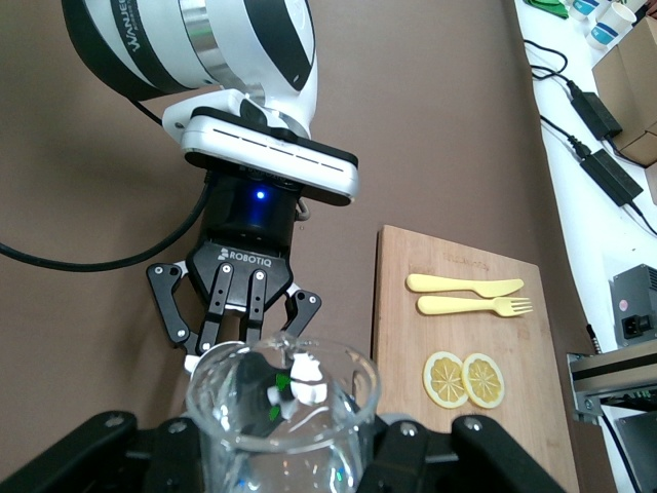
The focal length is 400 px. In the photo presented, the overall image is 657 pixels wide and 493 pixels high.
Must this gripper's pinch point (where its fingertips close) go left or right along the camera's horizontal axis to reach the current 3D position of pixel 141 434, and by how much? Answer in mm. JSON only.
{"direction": "left", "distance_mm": 42}

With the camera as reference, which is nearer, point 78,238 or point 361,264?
point 78,238

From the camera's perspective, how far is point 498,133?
2.281 ft

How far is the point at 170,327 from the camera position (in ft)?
0.825

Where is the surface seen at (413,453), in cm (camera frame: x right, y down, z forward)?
(2.1, 5.2, 10.0)

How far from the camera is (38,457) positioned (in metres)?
0.088

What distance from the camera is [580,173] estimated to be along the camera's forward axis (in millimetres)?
726

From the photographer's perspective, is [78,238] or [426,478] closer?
[426,478]

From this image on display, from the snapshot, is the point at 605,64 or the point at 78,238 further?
the point at 605,64

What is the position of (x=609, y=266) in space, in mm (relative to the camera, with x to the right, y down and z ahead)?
(445, 30, 631)

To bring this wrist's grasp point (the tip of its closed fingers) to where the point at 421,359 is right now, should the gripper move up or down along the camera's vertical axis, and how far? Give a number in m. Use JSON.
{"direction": "down", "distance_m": 0.062}

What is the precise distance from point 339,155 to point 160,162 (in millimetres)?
301

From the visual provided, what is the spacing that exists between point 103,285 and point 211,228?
190mm

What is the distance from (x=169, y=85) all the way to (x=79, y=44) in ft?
0.198

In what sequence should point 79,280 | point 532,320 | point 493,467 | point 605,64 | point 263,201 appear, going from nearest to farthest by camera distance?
point 493,467 < point 263,201 < point 79,280 < point 532,320 < point 605,64

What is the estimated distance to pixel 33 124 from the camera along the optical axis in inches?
17.40

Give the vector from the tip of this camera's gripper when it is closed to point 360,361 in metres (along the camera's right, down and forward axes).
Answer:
(0.023, -0.012, 0.005)

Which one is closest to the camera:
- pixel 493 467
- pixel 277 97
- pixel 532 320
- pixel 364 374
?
pixel 493 467

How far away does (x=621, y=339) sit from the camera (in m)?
0.554

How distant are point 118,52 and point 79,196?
21.5 centimetres

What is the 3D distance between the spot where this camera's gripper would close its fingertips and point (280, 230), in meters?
0.138

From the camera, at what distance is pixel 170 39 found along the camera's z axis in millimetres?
255

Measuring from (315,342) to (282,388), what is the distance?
0.108 ft

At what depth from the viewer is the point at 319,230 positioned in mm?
492

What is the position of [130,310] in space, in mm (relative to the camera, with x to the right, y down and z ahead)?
(-195, 61, 384)

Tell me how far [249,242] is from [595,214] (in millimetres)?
658

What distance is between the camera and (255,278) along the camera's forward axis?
0.275 m
